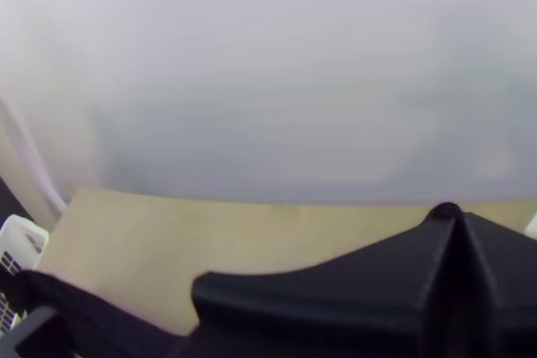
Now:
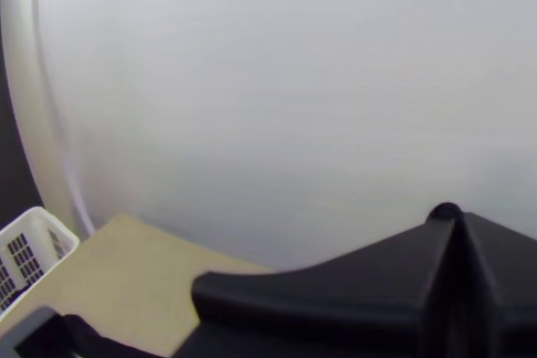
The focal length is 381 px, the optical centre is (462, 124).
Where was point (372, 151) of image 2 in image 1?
[302, 35]
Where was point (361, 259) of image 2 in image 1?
on the gripper
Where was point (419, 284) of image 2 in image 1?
on the gripper
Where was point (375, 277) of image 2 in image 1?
on the gripper
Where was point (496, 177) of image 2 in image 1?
[458, 39]
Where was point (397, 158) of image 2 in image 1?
[332, 36]
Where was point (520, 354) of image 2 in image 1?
on the gripper
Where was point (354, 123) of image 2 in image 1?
[274, 5]
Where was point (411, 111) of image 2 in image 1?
out of view
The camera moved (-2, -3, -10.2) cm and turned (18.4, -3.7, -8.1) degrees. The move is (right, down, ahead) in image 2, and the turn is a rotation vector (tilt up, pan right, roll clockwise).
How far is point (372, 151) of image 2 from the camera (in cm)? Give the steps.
Same point in image 1: (302, 35)
Lens distortion: too large to triangulate
Depth ~ 50.6 cm
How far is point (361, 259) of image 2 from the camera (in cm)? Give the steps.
Same point in image 1: it moves with the camera, so can't triangulate
Depth ~ 5.9 cm
